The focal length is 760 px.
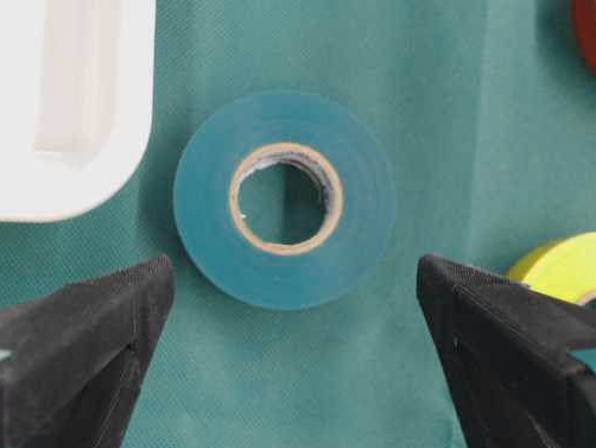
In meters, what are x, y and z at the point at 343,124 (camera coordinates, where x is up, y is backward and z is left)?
(0.033, -0.252, -0.015)

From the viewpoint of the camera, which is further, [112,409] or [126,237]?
[126,237]

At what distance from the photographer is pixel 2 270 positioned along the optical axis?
9.71 inches

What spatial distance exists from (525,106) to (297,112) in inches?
3.51

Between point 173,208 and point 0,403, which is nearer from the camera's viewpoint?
point 0,403

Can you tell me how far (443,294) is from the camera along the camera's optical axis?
146mm

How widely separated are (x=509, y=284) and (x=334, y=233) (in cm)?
11.7

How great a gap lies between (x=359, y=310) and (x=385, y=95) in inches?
3.06

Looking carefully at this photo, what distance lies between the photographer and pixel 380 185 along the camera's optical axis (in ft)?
0.82

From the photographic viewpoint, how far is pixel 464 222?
27.3cm

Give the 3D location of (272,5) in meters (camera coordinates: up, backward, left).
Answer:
(0.078, -0.272, 0.009)

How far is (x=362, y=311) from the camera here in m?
0.26

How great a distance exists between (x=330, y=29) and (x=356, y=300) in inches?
3.84

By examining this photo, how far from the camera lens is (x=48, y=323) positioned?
0.372 ft

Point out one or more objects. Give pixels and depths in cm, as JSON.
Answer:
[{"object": "teal tape", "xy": [211, 200], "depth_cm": 24.3}]

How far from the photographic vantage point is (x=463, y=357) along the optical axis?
140 mm

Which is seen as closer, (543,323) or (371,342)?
(543,323)

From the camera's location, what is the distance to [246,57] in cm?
26.9
